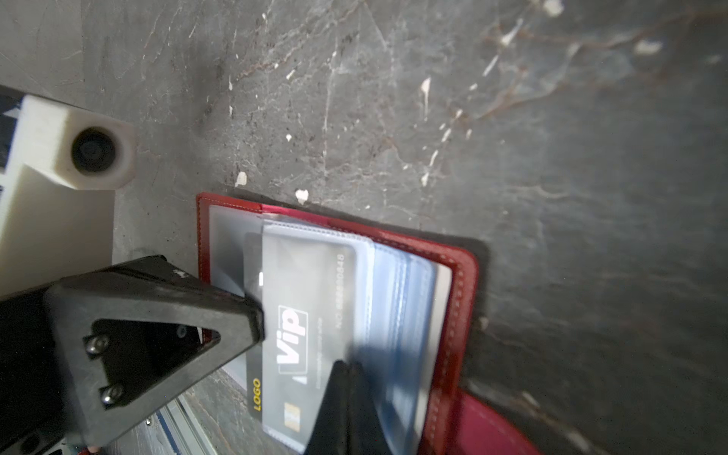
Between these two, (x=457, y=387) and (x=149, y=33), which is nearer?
(x=457, y=387)

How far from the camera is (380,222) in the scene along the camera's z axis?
0.307 ft

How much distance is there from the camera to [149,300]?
0.11 meters

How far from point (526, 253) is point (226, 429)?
0.22 metres

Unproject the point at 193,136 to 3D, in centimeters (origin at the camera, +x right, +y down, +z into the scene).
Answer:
(-11.0, -6.0, 18.1)

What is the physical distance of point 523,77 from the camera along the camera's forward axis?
0.07 metres

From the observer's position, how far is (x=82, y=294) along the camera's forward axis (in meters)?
0.11

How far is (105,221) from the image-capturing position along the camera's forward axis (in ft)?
0.43

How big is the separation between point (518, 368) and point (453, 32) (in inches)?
3.60

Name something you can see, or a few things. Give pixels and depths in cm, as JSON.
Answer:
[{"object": "black credit card", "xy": [300, 311], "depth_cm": 10.6}]

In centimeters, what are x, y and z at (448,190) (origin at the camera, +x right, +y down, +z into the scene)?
(3.1, -1.0, 7.8)

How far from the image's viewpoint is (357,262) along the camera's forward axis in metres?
0.09

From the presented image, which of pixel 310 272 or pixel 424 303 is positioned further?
pixel 310 272

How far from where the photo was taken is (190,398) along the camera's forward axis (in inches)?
8.64

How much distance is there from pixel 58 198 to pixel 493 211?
0.563ft

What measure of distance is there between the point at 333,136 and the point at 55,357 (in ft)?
0.48

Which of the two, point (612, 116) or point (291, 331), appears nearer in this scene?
point (612, 116)

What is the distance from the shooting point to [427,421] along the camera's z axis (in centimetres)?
8.3
